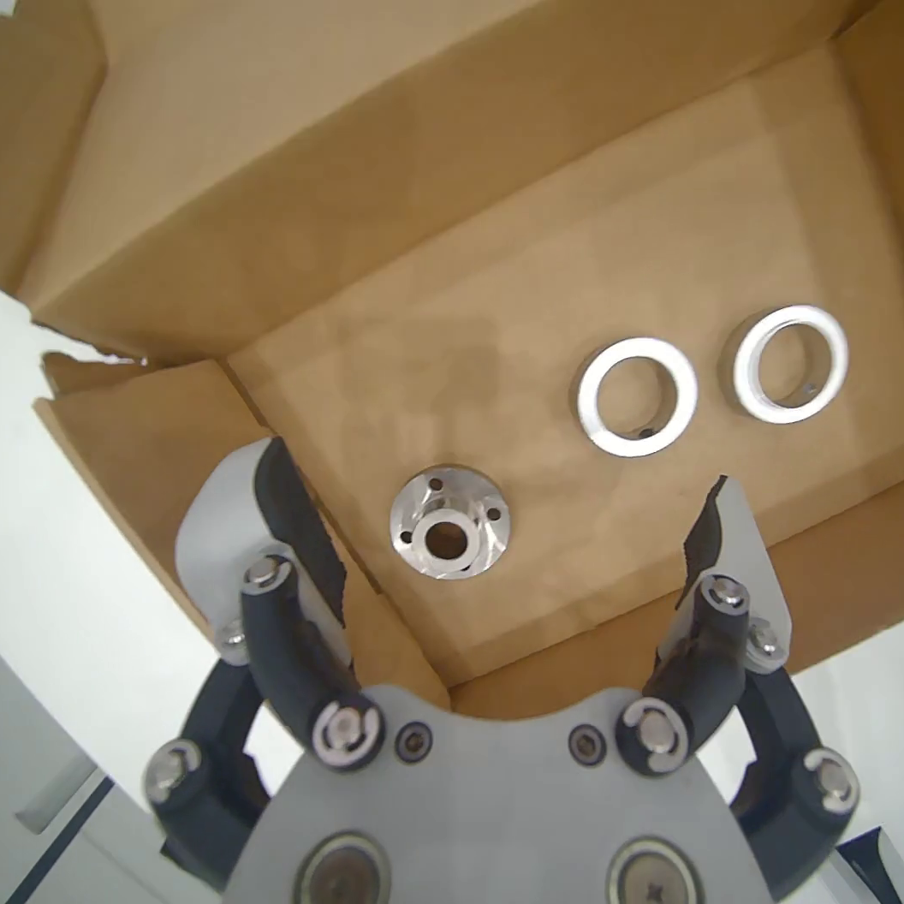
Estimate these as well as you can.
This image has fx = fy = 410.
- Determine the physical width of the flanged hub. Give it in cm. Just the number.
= 5.5
